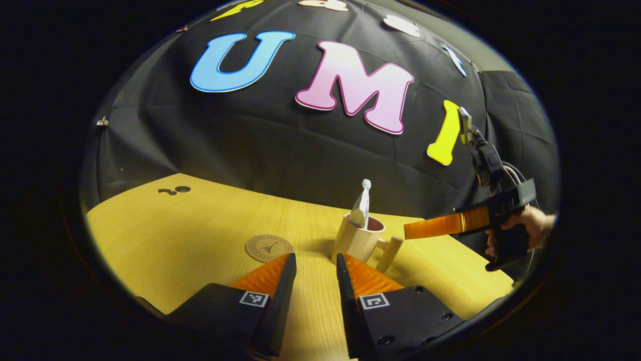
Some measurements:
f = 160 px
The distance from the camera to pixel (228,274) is 0.16m.
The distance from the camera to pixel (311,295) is 0.17m.
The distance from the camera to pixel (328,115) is 0.42m.
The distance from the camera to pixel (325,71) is 0.36m.
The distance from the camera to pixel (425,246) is 0.37m.
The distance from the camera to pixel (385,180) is 0.54m.
